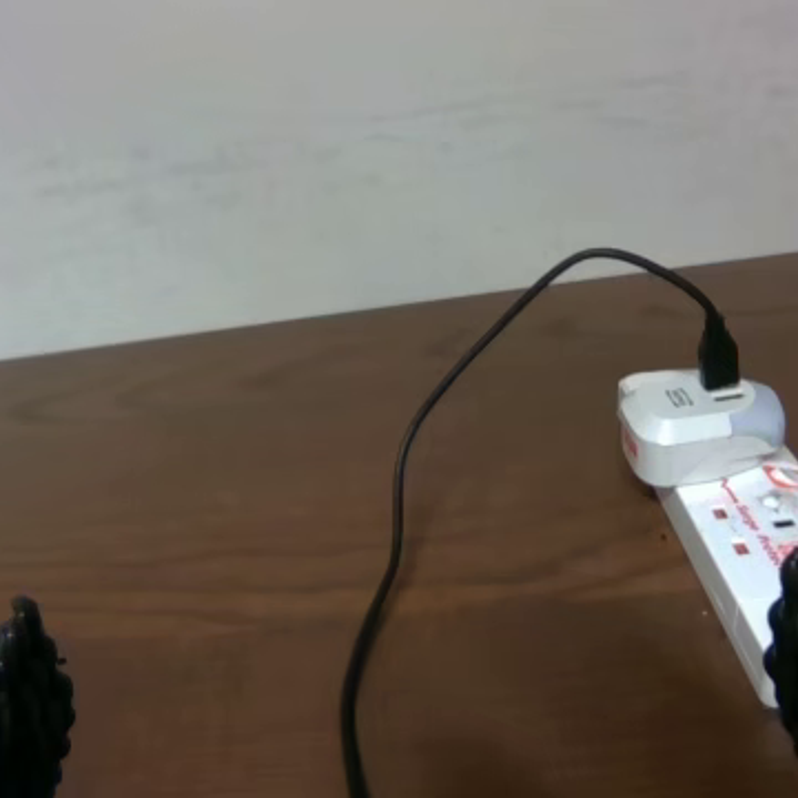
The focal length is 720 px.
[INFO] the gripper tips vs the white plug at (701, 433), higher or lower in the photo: lower
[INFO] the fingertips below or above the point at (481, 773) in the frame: above
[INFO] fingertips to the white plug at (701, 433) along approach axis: 21 centimetres
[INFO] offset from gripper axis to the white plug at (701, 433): 14 centimetres right / 8 centimetres down
